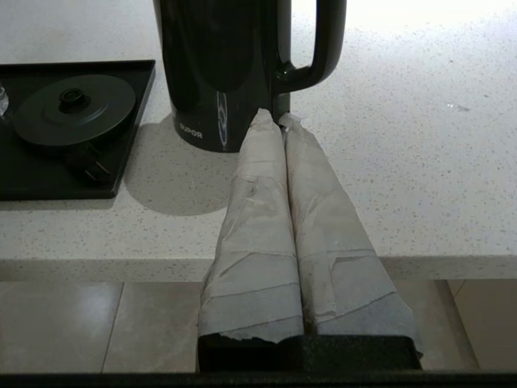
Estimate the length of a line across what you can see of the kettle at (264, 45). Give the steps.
Physical size ≈ 16.3 cm
Edge pixels: (162, 45), (341, 45)
Apparent size = 341 - 162 = 179 px
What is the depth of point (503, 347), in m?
0.983
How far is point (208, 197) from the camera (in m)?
0.392
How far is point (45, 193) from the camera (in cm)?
39.2
